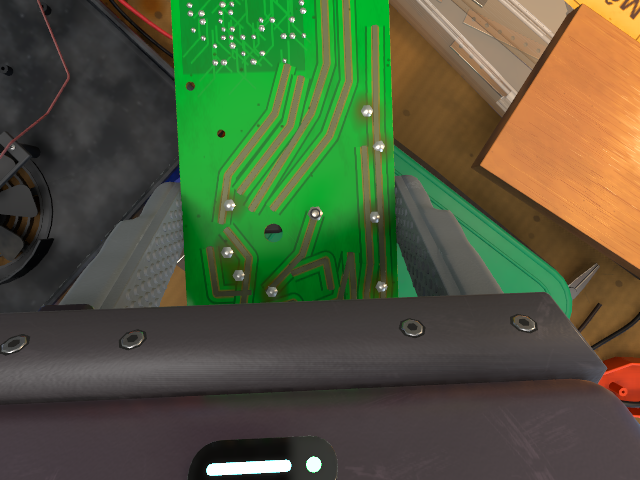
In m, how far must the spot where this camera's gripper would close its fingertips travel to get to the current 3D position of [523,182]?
0.16

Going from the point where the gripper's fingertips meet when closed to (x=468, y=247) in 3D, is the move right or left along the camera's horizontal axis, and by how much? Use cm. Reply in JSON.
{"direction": "right", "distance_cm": 5.6}

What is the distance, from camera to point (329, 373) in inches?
2.52

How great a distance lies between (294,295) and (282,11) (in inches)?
4.24

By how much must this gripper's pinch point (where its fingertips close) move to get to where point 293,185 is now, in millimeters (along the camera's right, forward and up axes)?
(2, -12, 4)

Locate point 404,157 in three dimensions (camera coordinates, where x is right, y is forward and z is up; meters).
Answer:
(0.055, 0.258, 0.054)

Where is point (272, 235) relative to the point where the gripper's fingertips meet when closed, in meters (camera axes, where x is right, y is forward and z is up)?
(-0.019, 0.096, -0.013)

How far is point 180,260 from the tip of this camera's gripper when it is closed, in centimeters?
21.8

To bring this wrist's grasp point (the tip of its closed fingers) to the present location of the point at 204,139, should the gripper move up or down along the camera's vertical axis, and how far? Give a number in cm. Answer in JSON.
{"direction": "up", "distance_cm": 2.2}

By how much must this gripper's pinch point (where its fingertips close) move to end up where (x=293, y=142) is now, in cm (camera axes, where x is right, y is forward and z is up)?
(0.2, -1.3, 2.1)

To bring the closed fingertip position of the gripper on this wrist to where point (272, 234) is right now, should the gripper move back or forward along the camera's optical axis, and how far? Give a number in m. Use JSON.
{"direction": "forward", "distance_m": 0.096}

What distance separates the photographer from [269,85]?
0.15 m

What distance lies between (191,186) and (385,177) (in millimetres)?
74

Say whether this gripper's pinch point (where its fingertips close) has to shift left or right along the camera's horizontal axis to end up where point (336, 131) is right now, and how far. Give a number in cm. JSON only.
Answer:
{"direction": "right", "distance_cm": 1.8}

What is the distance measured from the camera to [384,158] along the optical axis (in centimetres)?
15.2

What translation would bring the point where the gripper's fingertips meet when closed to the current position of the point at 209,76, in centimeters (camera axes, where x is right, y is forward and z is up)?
(-2.9, -1.4, 4.5)

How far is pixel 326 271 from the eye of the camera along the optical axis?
0.499 feet

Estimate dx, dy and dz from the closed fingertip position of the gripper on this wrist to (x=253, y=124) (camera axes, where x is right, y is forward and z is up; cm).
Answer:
(-1.3, -1.3, 2.7)

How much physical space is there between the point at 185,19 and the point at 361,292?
12.3 centimetres

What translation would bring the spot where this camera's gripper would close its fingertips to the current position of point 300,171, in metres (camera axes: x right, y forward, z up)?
(0.005, -0.012, 0.010)
